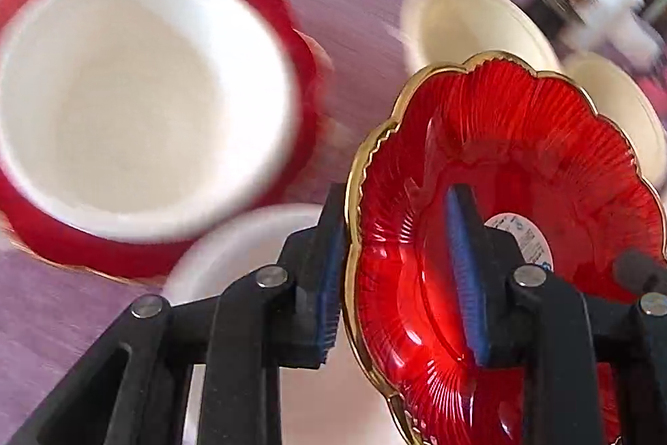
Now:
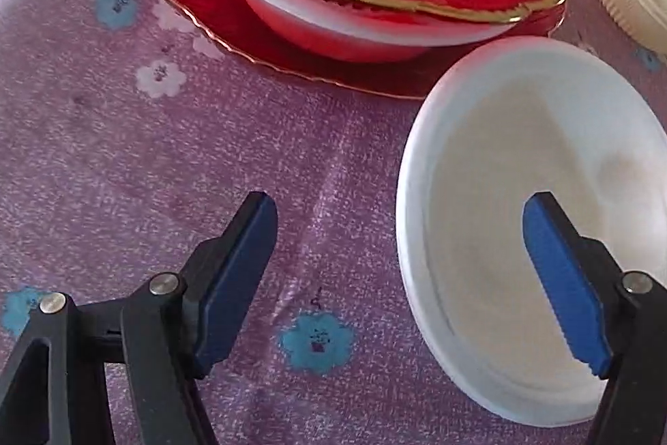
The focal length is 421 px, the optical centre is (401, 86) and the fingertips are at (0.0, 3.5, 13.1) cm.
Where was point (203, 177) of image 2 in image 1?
[42, 315]
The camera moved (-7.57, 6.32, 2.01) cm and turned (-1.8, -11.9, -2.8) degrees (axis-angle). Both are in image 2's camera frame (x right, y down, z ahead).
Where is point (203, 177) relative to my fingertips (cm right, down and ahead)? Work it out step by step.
Match in image 1: (42, 315)
Lens distortion: too large to triangulate
Depth by eye: about 13.3 cm
Right of the camera: about -6.9 cm
Down from the camera: about 3.2 cm
Offset = (right, down, depth) - fingertips = (-6.9, 3.2, 13.3) - (0.0, 3.5, 13.1) = (-6.9, -0.3, 0.2) cm
Would closing now pinch that exact spot? no
